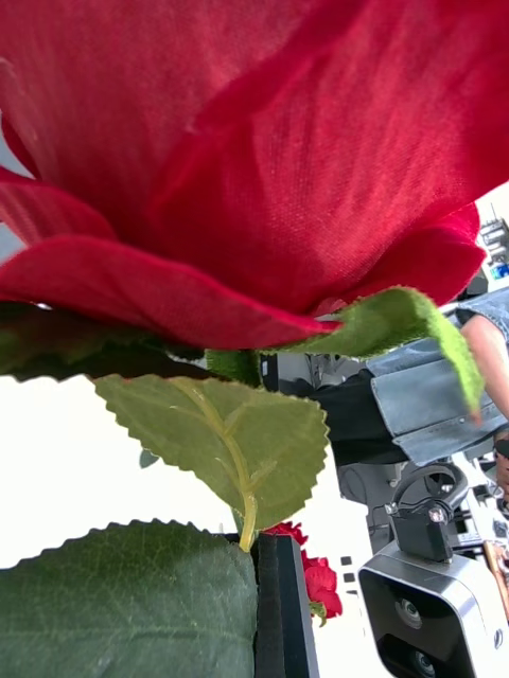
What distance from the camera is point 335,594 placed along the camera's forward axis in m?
0.63

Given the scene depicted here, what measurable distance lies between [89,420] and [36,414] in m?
0.06

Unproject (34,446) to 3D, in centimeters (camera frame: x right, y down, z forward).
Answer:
(-21.8, 10.7, 41.3)

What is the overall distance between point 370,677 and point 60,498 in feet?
1.78

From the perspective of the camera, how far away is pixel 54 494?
411 mm

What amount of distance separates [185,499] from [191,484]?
23mm

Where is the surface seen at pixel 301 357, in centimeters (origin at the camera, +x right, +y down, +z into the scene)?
(30.2, 11.2, 254.6)

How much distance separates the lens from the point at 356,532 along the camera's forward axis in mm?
707

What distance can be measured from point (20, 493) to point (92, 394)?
0.444ft

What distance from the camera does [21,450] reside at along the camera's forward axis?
15.78 inches

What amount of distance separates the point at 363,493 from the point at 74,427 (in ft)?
9.44

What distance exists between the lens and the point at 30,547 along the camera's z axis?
14.75 inches

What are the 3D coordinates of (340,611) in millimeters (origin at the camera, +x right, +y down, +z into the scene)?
(138, 426, 642)

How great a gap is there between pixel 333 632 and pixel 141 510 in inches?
16.16

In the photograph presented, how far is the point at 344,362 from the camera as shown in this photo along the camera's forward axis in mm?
2104

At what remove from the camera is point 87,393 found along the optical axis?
488 mm

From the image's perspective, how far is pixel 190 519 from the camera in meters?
0.55

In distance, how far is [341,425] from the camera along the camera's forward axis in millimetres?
1214
